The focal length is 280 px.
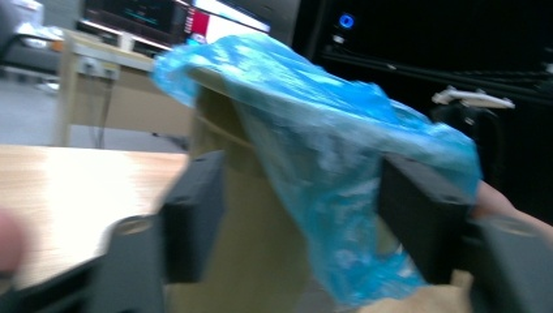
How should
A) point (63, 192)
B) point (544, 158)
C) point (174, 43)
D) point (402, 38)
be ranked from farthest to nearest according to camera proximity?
1. point (174, 43)
2. point (402, 38)
3. point (544, 158)
4. point (63, 192)

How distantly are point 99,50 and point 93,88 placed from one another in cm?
18.8

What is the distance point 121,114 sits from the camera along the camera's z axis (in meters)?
1.524

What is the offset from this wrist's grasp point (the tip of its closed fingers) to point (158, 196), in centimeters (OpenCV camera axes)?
(-17.7, 4.9, 28.8)

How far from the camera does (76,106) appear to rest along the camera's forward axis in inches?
55.27

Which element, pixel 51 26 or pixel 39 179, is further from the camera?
pixel 51 26

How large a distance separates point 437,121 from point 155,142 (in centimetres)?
249.1

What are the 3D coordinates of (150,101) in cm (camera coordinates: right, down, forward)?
(-70.8, -31.4, 159.2)

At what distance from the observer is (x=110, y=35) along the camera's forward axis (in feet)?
5.510

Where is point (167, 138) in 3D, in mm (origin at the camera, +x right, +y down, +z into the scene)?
(-1018, -167, 2653)

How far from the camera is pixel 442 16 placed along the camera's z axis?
4.100ft

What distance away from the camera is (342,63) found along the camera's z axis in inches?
60.17

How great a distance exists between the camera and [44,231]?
10.84 inches

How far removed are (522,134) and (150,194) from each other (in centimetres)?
118.6

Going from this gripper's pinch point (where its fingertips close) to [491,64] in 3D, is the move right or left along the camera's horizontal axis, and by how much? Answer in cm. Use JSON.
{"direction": "right", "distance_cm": 84.7}

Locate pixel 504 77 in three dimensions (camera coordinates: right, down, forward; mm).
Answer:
(880, -305, 1082)

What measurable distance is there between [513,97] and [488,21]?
35.8 centimetres

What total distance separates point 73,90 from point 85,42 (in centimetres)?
24.2

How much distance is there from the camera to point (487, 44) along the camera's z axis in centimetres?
112.9

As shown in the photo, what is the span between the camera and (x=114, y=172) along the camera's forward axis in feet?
1.395

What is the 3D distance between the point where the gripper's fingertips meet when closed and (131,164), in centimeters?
43.3

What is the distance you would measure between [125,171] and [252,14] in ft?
19.158

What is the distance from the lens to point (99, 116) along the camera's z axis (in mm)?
1461

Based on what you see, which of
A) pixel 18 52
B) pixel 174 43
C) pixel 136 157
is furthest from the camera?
pixel 18 52

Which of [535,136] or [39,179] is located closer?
[39,179]

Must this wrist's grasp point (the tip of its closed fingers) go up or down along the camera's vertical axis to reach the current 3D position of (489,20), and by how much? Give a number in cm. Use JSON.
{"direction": "up", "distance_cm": 55.6}

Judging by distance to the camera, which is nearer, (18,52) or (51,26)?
(18,52)
